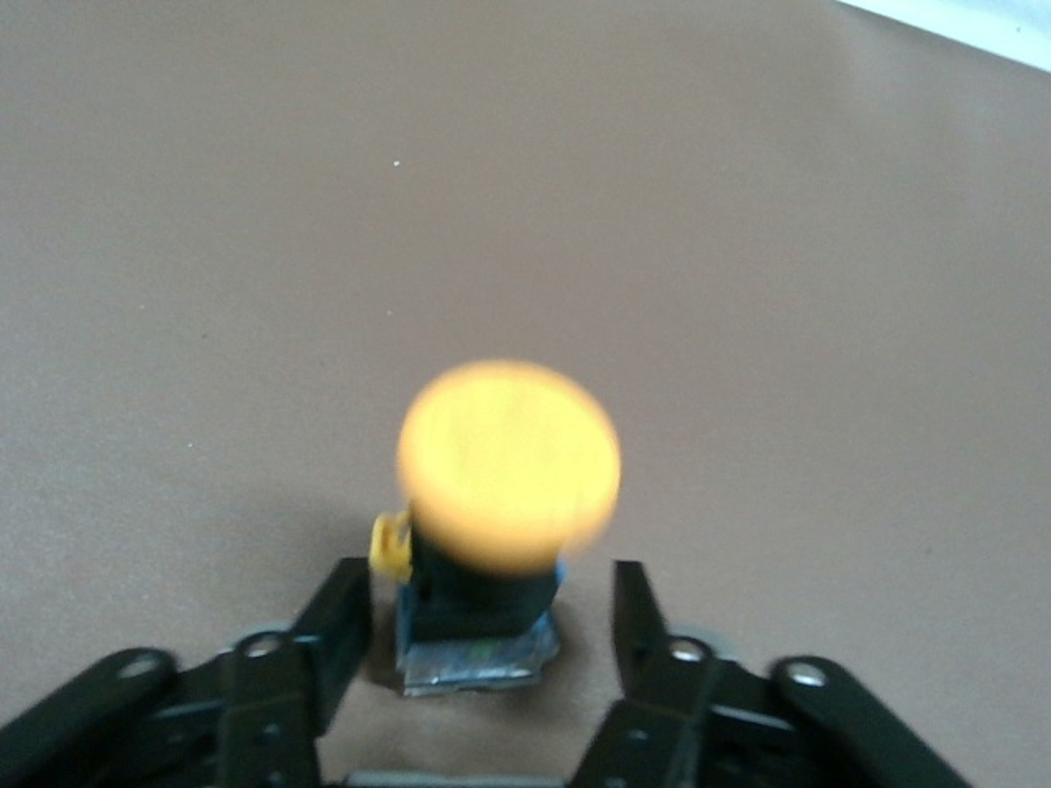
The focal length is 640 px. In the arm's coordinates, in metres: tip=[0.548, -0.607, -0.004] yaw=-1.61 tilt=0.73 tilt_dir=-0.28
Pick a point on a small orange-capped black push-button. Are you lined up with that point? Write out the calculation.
Small orange-capped black push-button: at (488, 544)
Where the gripper would land if lowered vertically: (490, 641)
Error right in the image: about -0.010 m
Error up in the image: about 0.000 m
Image right, in the arm's axes = (cos(yaw), sin(yaw)) = (cos(-1.61), sin(-1.61)) = (-0.039, -0.999)
Image up, in the arm's axes = (-sin(yaw), cos(yaw)) = (0.999, -0.039)
Move = error right * image right + error up * image up = -0.010 * (-0.039, -0.999) + 0.000 * (0.999, -0.039) = (0.000, 0.010) m
Goal = tip + move = (0.548, -0.607) + (0.000, 0.010) = (0.548, -0.597) m
Length of the move = sqrt(0.000^2 + 0.010^2) = 0.010 m
Lined up (within 0.02 m)? 0.010 < 0.02, so yes
